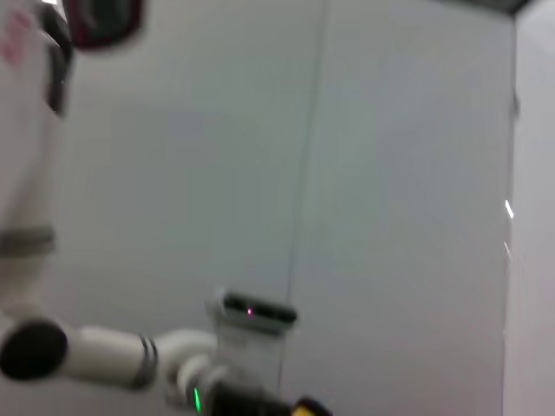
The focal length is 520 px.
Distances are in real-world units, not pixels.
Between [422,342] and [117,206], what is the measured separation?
1.791ft

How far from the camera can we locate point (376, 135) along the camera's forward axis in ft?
2.992

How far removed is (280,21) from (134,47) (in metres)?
0.245

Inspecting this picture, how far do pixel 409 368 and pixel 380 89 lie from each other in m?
0.479

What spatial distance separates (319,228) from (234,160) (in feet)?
0.586

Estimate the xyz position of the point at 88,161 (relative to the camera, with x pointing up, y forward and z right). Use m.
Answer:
(0.072, 0.796, -0.294)

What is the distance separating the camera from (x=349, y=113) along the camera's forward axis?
0.904m

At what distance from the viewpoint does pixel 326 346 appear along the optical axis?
0.849 m

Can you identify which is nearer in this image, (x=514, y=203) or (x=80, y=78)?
(x=80, y=78)

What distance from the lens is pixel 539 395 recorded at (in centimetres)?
85.3

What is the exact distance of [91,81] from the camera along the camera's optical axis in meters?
0.812

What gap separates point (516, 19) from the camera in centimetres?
103.8

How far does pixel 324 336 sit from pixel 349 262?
0.419 feet

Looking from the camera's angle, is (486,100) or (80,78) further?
(486,100)

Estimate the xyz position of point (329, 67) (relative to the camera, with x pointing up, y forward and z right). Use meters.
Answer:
(0.245, 0.905, 0.078)

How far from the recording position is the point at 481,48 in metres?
0.979

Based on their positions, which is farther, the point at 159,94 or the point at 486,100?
the point at 486,100

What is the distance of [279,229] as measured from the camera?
852 millimetres

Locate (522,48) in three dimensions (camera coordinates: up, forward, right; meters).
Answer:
(0.305, 1.004, 0.452)

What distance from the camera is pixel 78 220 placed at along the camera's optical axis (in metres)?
0.783

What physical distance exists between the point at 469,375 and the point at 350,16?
2.146ft
